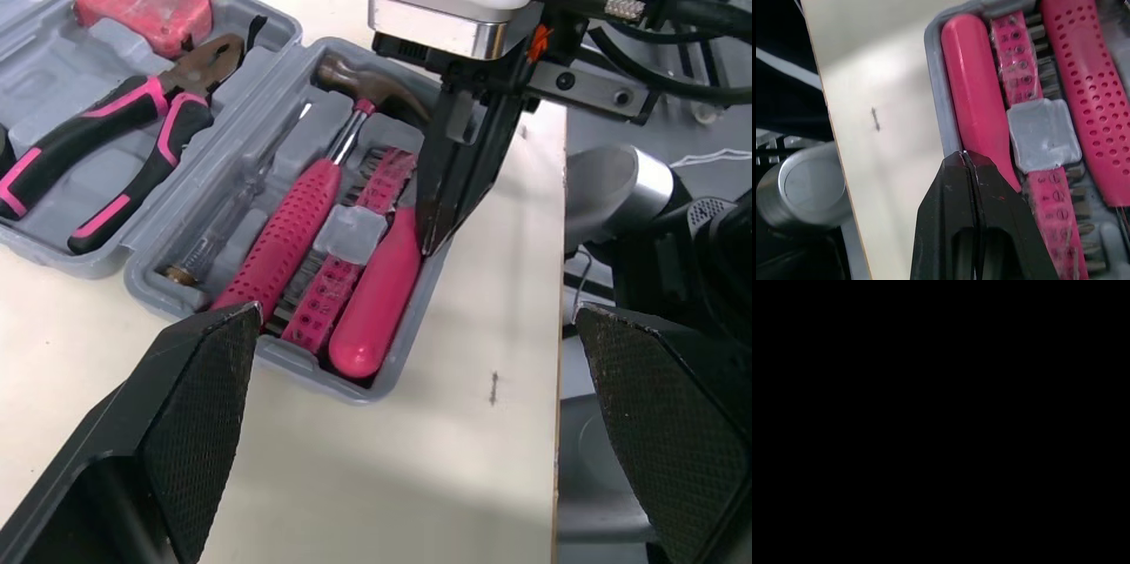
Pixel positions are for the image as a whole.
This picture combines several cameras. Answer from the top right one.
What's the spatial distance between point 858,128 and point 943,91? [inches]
They're about 2.9 inches apart.

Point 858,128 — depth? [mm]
Roughly 156 millimetres.

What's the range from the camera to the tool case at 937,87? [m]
0.116 metres, roughly.

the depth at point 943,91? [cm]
The depth is 11.5 centimetres.

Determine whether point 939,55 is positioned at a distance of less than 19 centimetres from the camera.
yes

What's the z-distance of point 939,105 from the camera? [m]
Somewhere near 0.115 metres.

